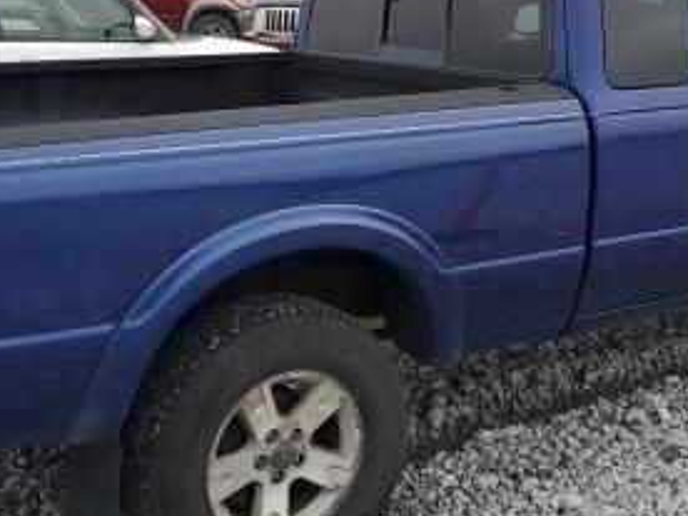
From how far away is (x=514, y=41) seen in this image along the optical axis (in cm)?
422

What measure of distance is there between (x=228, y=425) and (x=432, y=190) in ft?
2.79

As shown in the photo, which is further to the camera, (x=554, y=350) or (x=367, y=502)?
(x=554, y=350)

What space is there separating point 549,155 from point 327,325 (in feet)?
2.86

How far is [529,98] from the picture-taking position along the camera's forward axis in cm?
386

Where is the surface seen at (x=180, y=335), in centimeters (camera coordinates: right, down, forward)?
(-42, 20, 341)

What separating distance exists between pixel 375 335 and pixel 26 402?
1.18 m

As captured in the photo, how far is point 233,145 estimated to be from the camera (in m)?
3.31

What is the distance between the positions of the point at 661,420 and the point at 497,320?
1.21m

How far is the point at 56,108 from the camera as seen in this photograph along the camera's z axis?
15.9 feet

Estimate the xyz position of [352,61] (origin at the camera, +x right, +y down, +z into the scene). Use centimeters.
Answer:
(3, -73, 483)

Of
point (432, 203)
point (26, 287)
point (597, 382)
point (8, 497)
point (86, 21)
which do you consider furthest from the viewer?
point (86, 21)

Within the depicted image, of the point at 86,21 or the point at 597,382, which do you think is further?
the point at 86,21

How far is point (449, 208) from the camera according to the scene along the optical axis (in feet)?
12.0

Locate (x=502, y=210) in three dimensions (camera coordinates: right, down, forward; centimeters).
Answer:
(46, -14, 375)

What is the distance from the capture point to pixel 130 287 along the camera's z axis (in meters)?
3.18

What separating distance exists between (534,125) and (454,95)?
0.83 feet

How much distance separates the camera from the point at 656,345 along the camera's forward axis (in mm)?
5571

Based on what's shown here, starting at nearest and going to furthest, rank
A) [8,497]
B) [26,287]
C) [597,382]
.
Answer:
1. [26,287]
2. [8,497]
3. [597,382]

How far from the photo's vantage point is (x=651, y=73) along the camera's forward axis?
4137mm

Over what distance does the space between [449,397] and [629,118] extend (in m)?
1.50

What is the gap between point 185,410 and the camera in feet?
10.9

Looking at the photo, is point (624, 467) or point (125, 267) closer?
point (125, 267)
